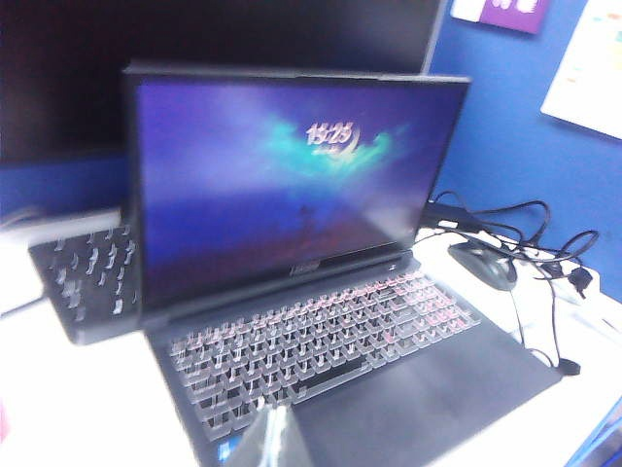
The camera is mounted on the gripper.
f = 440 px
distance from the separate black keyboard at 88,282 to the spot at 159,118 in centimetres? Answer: 21.6
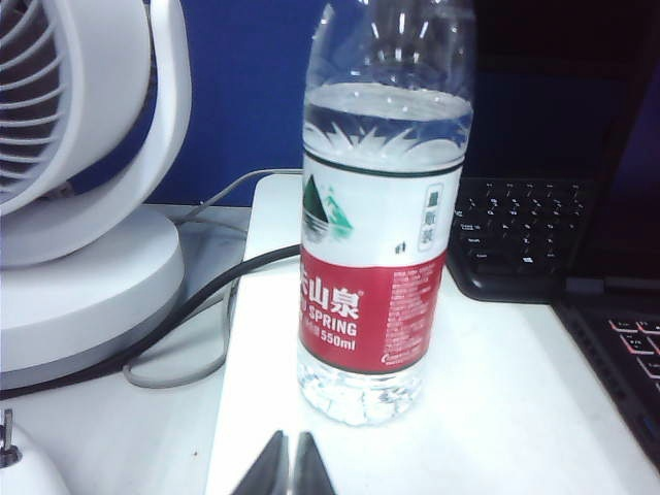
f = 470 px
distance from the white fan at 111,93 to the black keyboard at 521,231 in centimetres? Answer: 29.6
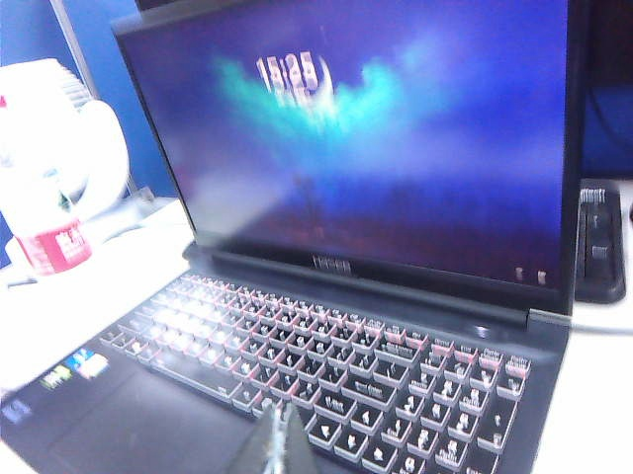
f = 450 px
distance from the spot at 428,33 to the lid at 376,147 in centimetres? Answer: 7.7
